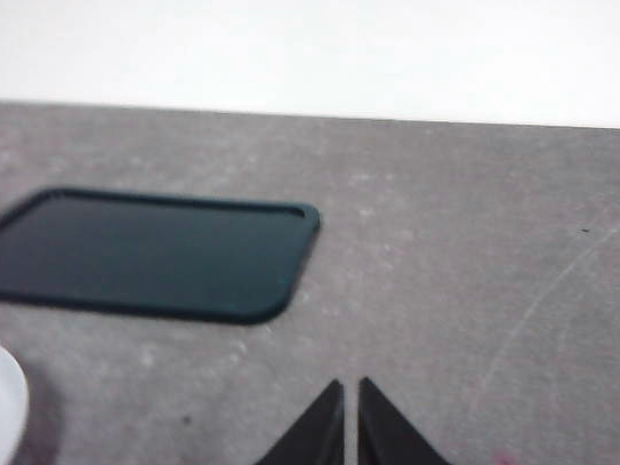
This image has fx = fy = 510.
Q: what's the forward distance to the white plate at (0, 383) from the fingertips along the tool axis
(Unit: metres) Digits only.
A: 0.13
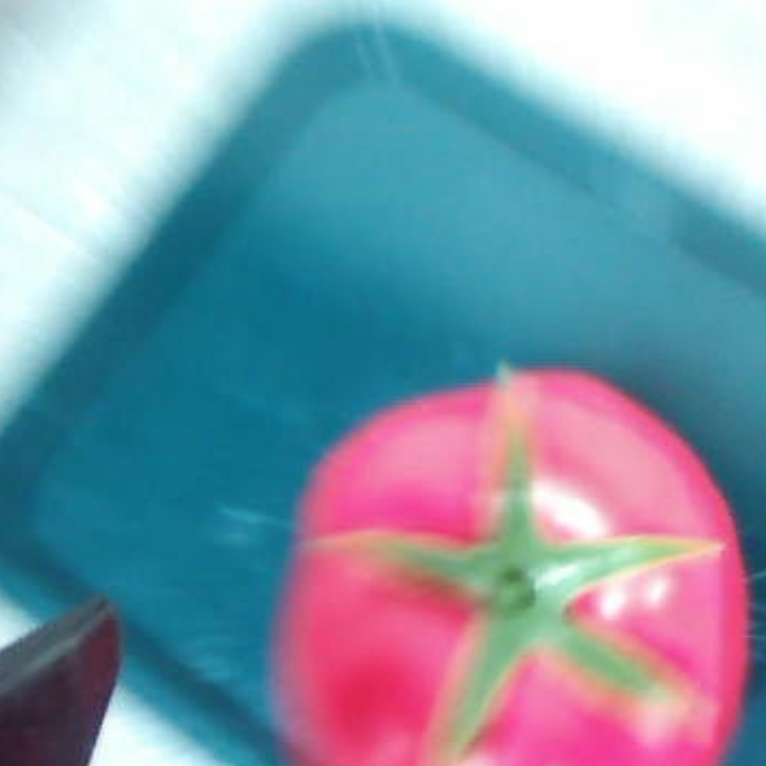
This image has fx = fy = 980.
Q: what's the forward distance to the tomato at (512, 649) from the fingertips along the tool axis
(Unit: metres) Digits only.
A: 0.01
